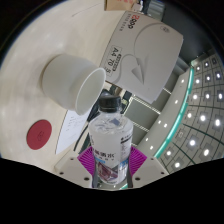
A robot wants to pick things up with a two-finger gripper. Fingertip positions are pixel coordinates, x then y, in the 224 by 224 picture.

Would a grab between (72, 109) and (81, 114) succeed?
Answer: No

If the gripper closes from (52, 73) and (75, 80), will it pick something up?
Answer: Yes

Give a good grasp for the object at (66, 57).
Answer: [[60, 109], [88, 57]]

